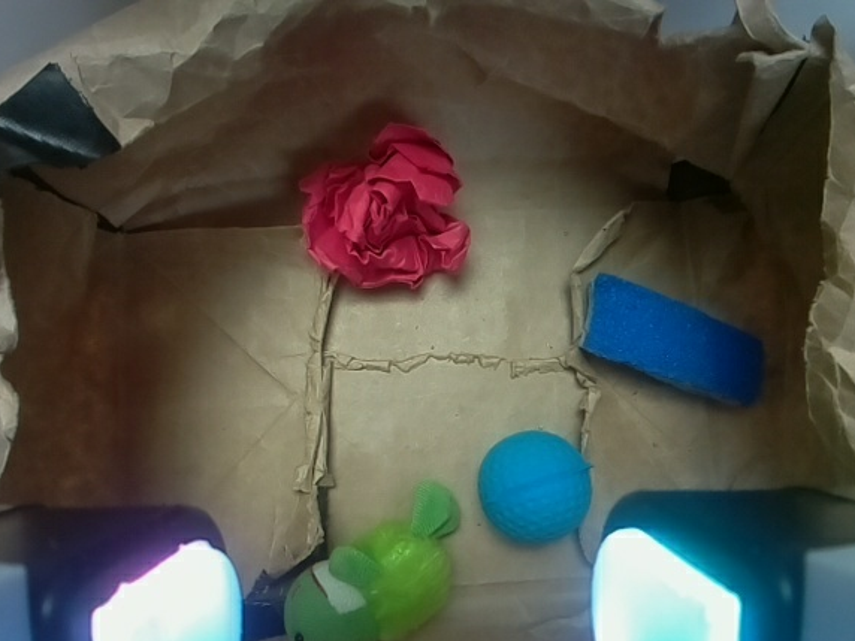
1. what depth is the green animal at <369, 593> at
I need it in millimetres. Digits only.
160
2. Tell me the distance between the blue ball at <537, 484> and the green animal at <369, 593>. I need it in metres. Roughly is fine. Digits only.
0.07
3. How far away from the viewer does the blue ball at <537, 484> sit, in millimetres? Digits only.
165
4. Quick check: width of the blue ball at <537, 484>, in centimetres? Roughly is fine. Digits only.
4
